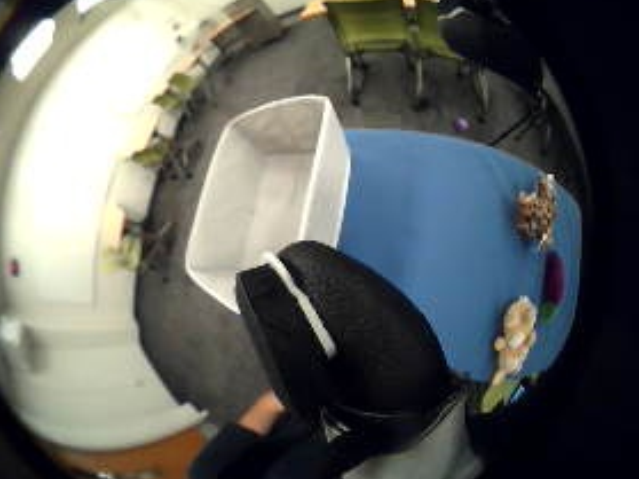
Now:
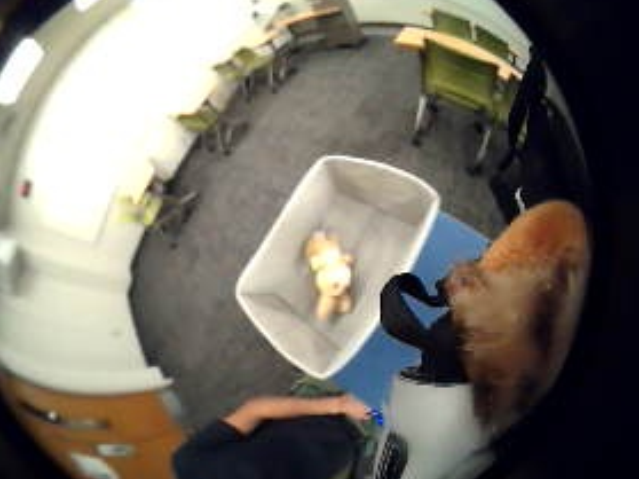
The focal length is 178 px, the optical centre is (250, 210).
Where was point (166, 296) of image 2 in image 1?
[173, 331]
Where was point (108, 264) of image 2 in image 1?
[112, 318]
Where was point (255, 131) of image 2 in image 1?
[208, 147]
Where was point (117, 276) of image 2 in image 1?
[124, 326]
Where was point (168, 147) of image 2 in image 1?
[133, 189]
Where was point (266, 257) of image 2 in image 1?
[206, 229]
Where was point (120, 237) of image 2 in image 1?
[114, 287]
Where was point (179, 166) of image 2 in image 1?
[150, 203]
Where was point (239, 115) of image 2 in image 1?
[189, 137]
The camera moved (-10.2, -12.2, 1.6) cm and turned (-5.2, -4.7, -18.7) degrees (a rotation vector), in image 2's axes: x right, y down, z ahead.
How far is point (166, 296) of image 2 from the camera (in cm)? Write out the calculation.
Same point in image 1: (173, 331)
Lens distortion: too large to triangulate
Depth by eye ≈ 179.2 cm
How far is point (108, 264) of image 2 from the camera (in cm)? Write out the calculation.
Same point in image 1: (112, 318)
Lens distortion: too large to triangulate
Depth by eye ≈ 230.2 cm
